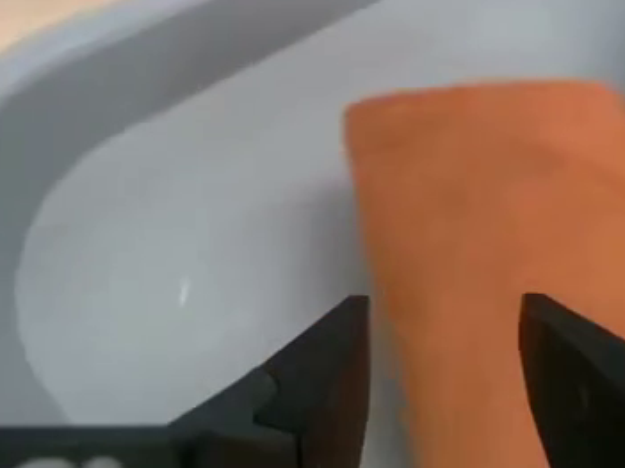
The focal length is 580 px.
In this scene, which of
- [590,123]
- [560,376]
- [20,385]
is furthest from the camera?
[590,123]

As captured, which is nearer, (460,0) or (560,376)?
(560,376)

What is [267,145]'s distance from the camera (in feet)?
0.567

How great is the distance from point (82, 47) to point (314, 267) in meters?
0.090

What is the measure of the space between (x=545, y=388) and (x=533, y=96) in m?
0.117

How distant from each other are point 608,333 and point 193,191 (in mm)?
116

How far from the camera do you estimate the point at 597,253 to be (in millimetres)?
160

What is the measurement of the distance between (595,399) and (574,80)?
0.142 metres

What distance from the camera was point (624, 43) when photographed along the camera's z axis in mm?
211

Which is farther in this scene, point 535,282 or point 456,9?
point 456,9

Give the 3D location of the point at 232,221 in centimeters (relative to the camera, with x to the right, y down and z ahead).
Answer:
(-2.1, -0.4, 16.4)

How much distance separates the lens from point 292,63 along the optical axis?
182mm

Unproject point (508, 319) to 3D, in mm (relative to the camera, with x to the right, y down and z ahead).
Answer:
(53, 23, 149)

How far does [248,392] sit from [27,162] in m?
0.117

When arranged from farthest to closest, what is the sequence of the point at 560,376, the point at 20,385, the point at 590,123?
1. the point at 590,123
2. the point at 20,385
3. the point at 560,376

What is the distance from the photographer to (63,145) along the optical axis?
0.163m

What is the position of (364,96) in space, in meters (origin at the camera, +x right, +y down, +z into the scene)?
(0.017, -0.044, 0.183)

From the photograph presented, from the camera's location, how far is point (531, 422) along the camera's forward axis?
0.462 feet

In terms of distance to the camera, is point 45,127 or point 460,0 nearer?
point 45,127

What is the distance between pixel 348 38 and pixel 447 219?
0.240ft

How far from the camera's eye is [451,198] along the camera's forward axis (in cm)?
15.9

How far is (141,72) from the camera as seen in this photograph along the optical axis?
0.564 feet

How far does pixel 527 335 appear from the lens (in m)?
0.094
